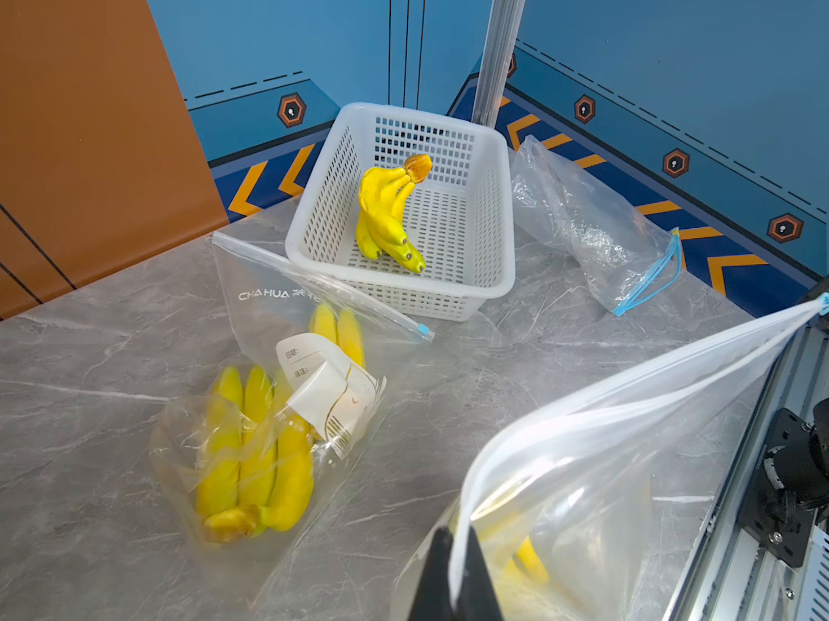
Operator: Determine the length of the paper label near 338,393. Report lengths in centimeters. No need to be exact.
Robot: Around 9 centimetres long.
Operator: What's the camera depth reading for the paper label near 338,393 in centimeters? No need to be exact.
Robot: Around 32 centimetres.
